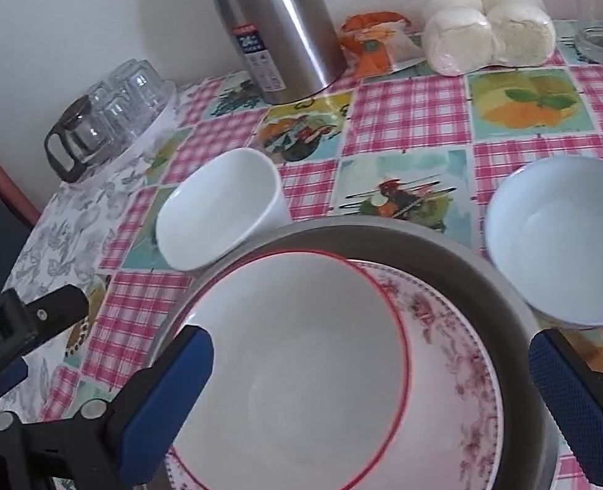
Ranking the floral plate at pixel <460, 400> and the pale blue bowl at pixel <580, 239> by depth, the farther comes out as the pale blue bowl.
Comparing the point at <595, 144> and the white squarish bowl at pixel <222, 208>, the smaller distance from the camera belongs to the point at <595, 144>.
distance from the floral plate at pixel <460, 400> to the orange packet at pixel <376, 42> is roughly 38.1 centimeters
